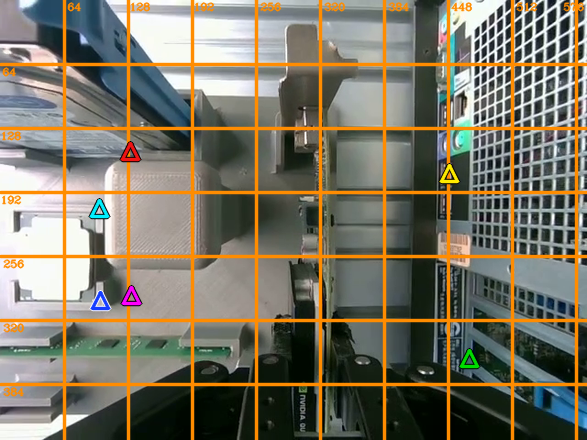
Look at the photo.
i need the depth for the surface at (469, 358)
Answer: Approximately 22.5 centimetres.
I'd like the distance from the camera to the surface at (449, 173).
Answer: Approximately 21.2 centimetres.
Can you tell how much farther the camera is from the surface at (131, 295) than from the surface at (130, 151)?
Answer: Approximately 3.4 centimetres.
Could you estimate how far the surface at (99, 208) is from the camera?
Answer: Approximately 22.2 centimetres.
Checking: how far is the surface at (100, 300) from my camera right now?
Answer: Approximately 22.3 centimetres.
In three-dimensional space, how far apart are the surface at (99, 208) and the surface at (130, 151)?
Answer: Approximately 4.8 centimetres.
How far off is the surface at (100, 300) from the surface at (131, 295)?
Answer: Approximately 1.9 centimetres.
